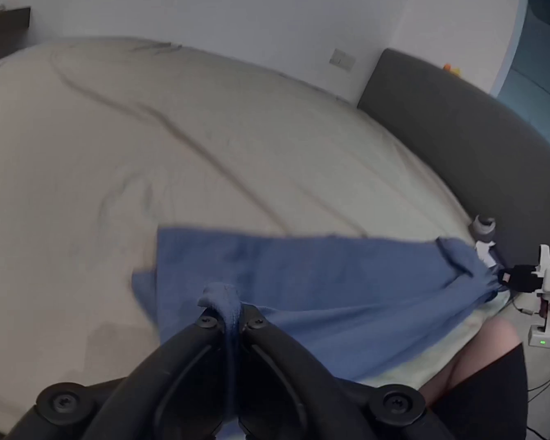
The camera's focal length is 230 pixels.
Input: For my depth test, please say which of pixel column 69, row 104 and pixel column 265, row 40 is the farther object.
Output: pixel column 265, row 40
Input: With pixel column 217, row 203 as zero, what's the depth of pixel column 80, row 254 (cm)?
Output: around -10.9 centimetres
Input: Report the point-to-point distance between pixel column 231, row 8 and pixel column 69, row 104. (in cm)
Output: around 112.4 centimetres
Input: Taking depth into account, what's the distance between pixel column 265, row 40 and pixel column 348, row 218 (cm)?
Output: around 125.4 centimetres
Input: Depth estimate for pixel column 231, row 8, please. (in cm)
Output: around 88.3 centimetres
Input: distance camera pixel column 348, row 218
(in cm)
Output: around 34.4 centimetres
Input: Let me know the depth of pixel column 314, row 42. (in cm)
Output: around 113.4 centimetres
